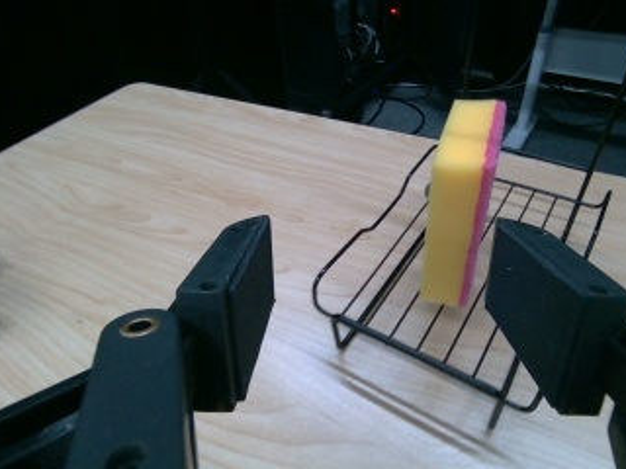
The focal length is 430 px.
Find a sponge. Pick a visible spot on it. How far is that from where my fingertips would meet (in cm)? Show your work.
Where the fingertips would meet: pixel (379, 259), depth ≈ 11.2 cm
Sponge: pixel (466, 163), depth ≈ 20.4 cm
Forward = object depth - fingertip depth = 20.4 - 11.2 = 9.2 cm
Right of the fingertips ≈ 4.9 cm
Down from the fingertips ≈ -4.1 cm
Total distance = √(forward² + right² + down²) = √(9.2² + 4.9² + (-4.1)²) = 11.2 cm
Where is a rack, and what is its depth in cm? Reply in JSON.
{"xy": [368, 278], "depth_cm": 34.1}
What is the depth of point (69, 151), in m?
0.535
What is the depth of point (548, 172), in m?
0.421
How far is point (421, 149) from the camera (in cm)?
47.0
